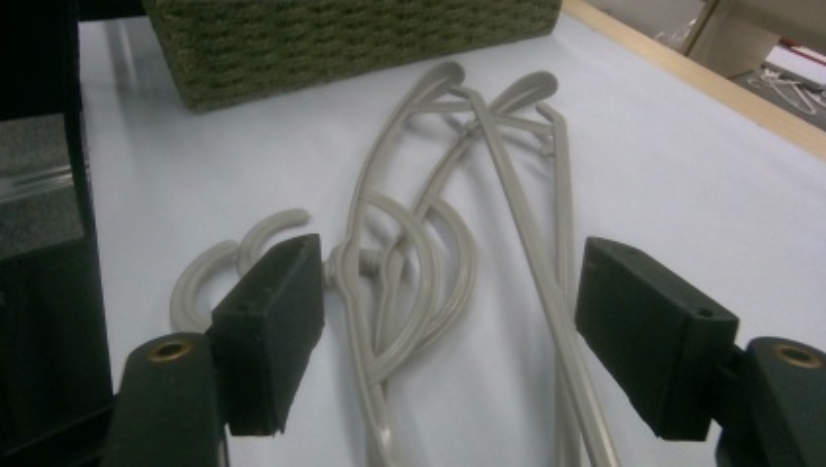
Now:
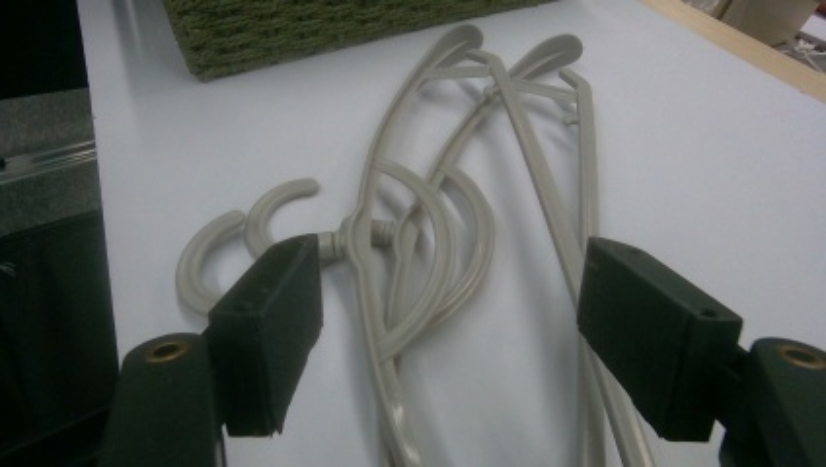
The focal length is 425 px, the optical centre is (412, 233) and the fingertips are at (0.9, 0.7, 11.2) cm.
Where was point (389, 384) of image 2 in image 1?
[377, 407]
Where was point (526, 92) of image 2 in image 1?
[506, 125]
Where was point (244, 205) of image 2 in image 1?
[237, 234]
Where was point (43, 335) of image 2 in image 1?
[34, 364]
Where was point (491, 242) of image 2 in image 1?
[473, 269]
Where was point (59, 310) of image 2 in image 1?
[50, 338]
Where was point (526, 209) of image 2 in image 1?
[506, 237]
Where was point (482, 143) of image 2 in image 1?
[464, 174]
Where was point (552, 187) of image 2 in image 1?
[529, 217]
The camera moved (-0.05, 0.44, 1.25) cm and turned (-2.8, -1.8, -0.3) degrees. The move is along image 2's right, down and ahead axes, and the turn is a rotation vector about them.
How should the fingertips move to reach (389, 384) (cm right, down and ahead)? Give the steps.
Same point in image 1: (377, 407)
Lens distortion: small
With the camera's turn undone = (377, 407) rotated by (2.8, 1.8, 0.3) degrees = (390, 383)
Disparity in x = 390 - 389 = 1 px, too small to triangulate
Depth by eye ≈ 18.2 cm
Right of the camera = (x - centre x) · depth / focal length = (389 - 412) · 18.2 / 425 = -1.0 cm
Down from the camera = (y - centre y) · depth / focal length = (384 - 233) · 18.2 / 425 = 6.5 cm
Offset = (right, down, depth) - fingertips = (-1.0, 6.5, 18.2) - (0.9, 0.7, 11.2) = (-1.9, 5.8, 7.0) cm
Would the fingertips close on that exact spot? no
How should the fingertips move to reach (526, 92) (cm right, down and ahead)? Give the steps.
Same point in image 1: (506, 125)
Lens distortion: small, but the shift is too small to rely on once the turn is undone
Depth by eye ≈ 31.2 cm
Right of the camera = (x - centre x) · depth / focal length = (526 - 412) · 31.2 / 425 = 8.4 cm
Down from the camera = (y - centre y) · depth / focal length = (92 - 233) · 31.2 / 425 = -10.4 cm
Offset = (right, down, depth) - fingertips = (8.4, -10.4, 31.2) - (0.9, 0.7, 11.2) = (7.5, -11.1, 20.0) cm
Would the fingertips close on that exact spot? no
